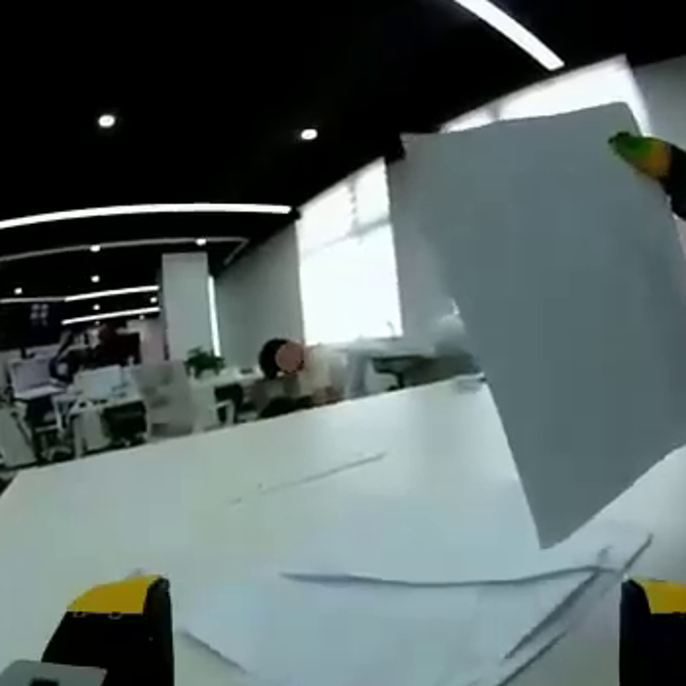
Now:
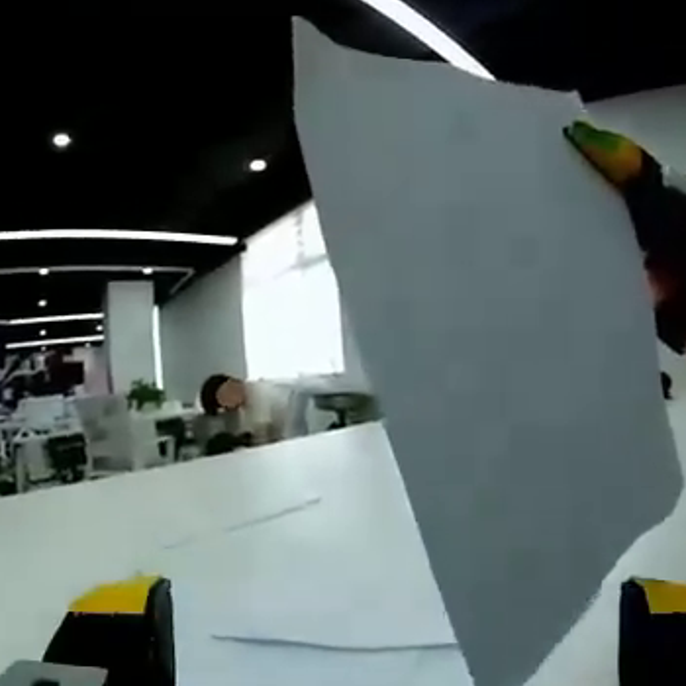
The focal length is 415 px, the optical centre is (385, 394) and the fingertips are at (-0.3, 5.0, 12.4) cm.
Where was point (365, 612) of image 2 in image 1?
[429, 552]
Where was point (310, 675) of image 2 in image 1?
[377, 608]
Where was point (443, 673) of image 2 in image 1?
[507, 605]
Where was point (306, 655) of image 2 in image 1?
[371, 591]
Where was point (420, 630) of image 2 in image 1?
[483, 567]
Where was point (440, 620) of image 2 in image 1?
[503, 558]
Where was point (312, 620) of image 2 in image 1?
[377, 560]
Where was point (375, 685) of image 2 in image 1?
[441, 616]
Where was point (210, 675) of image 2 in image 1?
[279, 611]
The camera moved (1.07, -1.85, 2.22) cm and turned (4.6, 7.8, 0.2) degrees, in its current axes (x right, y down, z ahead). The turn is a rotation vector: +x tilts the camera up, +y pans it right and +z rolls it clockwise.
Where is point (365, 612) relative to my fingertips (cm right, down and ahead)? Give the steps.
Match in image 1: (429, 552)
Lens distortion: too large to triangulate
Depth ≈ 34.1 cm
Right of the camera ≈ -1.8 cm
Down from the camera ≈ 20.0 cm
From the fingertips = (right, down, depth) - fingertips = (-1.8, 20.0, 34.1) - (-0.3, 5.0, 12.4) = (-1.5, 15.0, 21.7) cm
Between the fingers? no
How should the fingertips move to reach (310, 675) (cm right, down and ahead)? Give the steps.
Match in image 1: (377, 608)
Lens distortion: too large to triangulate
Depth ≈ 25.2 cm
Right of the camera ≈ -5.5 cm
Down from the camera ≈ 20.9 cm
From the fingertips = (right, down, depth) - fingertips = (-5.5, 20.9, 25.2) - (-0.3, 5.0, 12.4) = (-5.2, 15.9, 12.8) cm
Between the fingers? no
